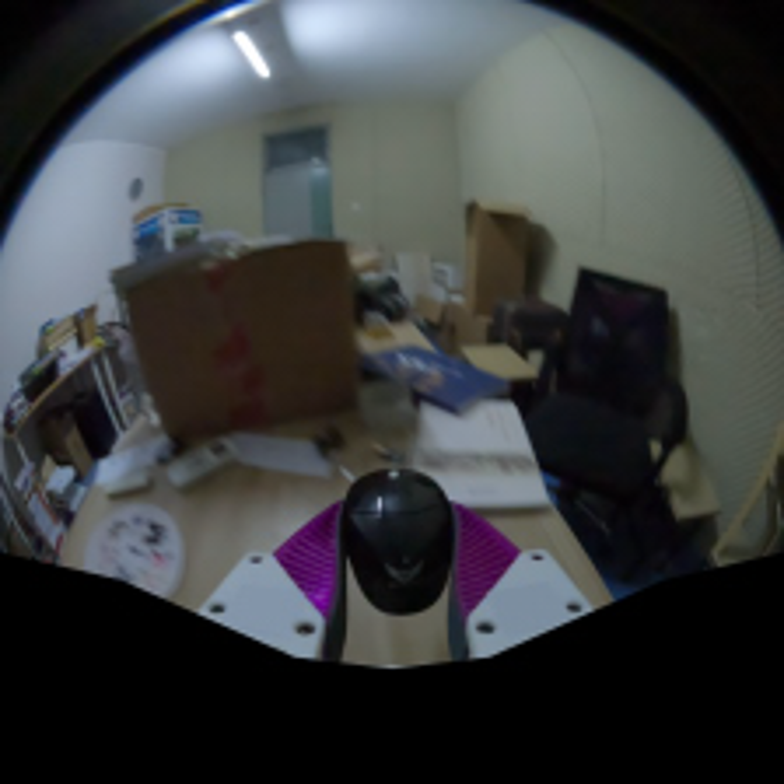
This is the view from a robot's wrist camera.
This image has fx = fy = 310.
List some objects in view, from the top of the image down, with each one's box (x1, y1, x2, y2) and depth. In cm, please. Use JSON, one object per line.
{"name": "cardboard box", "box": [466, 203, 532, 315], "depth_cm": 177.6}
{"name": "cardboard box", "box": [133, 203, 203, 262], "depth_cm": 220.6}
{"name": "cardboard box", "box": [112, 242, 360, 441], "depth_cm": 46.8}
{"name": "black office chair", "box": [525, 270, 690, 578], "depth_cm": 96.3}
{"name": "cardboard box", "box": [413, 294, 444, 326], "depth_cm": 288.8}
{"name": "cardboard box", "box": [438, 301, 490, 354], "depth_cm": 241.2}
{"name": "blue book", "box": [364, 346, 508, 413], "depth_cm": 60.9}
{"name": "open notebook", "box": [413, 402, 550, 508], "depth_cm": 42.5}
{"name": "white paper sheet", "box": [416, 402, 532, 458], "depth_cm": 48.7}
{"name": "white paper sheet", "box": [231, 434, 332, 480], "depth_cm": 47.4}
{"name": "white remote control", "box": [168, 438, 234, 490], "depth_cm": 44.6}

